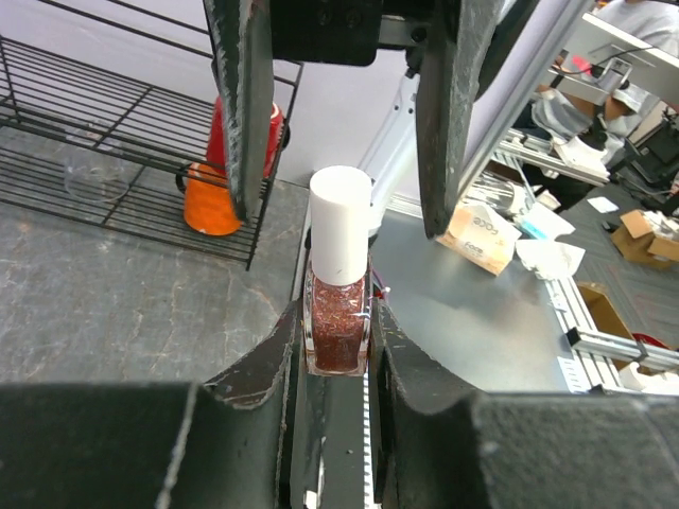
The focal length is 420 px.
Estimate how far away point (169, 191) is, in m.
0.68
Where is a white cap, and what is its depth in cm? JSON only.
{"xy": [341, 190], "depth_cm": 10.3}
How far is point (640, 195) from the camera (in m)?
3.72
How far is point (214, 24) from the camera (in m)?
0.12
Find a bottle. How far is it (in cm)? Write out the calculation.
Position in the image: (337, 283)
Edge pixels: (307, 270), (370, 270)
Size in the image = 370 − 307 = 63 px
Real size ≈ 1.9 cm
Depth = focal length × real size ÷ size in the image = 420 × 1.9 ÷ 63 = 12.7 cm
